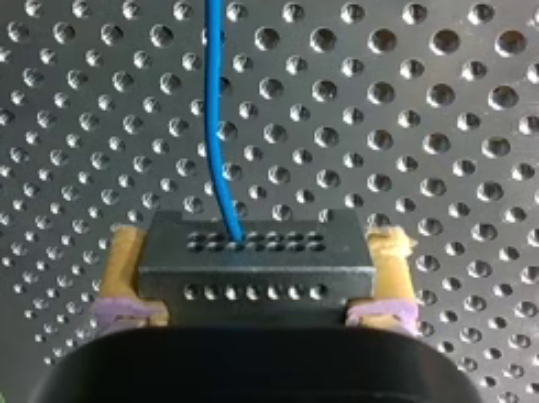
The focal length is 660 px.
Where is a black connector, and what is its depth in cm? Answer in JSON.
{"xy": [265, 274], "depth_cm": 11.5}
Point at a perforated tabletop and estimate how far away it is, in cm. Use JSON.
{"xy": [496, 95], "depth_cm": 22.7}
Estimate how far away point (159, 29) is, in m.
0.245
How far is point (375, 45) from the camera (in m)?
0.227
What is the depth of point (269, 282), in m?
0.115
